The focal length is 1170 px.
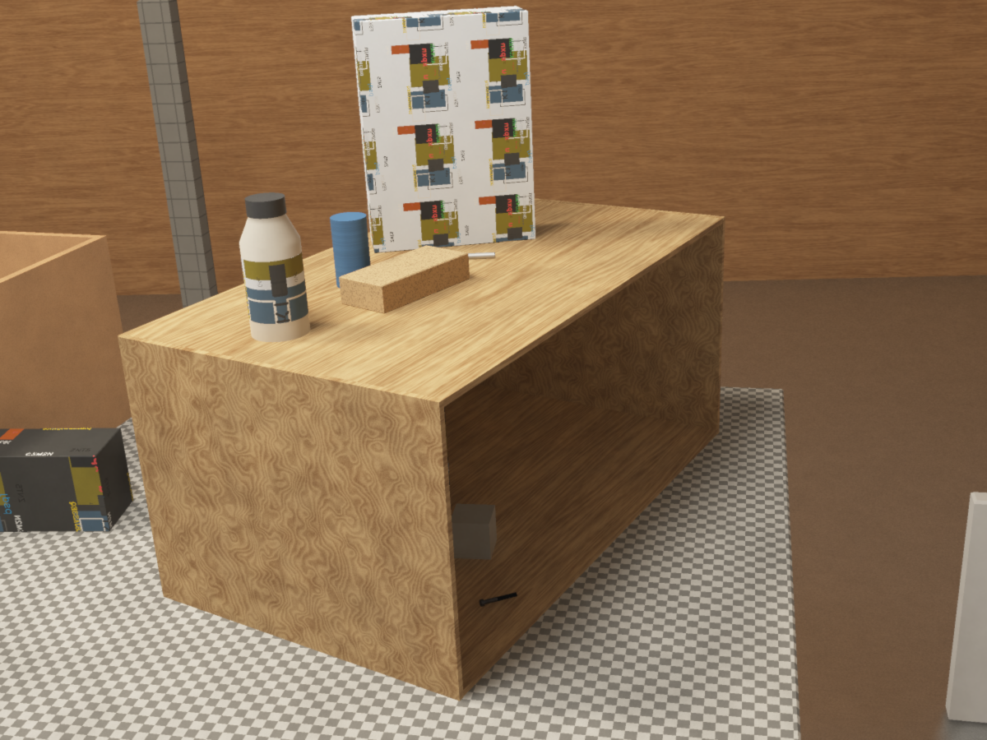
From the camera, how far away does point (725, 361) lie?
11.117ft

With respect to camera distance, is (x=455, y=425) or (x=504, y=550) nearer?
(x=504, y=550)

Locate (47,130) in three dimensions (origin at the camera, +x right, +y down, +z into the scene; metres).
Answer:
(-1.539, -0.827, 4.048)

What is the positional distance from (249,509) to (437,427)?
0.705 ft

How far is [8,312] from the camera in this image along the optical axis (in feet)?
3.892

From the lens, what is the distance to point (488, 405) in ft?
4.490

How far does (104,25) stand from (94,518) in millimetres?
3185

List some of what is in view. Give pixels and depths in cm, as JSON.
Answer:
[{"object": "cube", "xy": [474, 531], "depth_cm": 104.0}, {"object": "box", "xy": [446, 127], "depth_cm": 109.6}]

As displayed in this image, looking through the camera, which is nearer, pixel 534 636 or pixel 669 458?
pixel 534 636

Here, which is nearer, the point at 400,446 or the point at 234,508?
the point at 400,446

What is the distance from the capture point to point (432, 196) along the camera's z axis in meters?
1.117

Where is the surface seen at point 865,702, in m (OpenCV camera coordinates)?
(0.618, 0.552, 1.949)

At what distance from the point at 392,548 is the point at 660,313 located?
51.9 centimetres

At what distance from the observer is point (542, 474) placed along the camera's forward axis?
120.0 centimetres

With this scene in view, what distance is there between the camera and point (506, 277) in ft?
3.403

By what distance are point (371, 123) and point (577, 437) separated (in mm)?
412

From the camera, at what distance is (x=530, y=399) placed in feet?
4.530

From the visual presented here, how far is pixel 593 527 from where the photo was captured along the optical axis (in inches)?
43.03
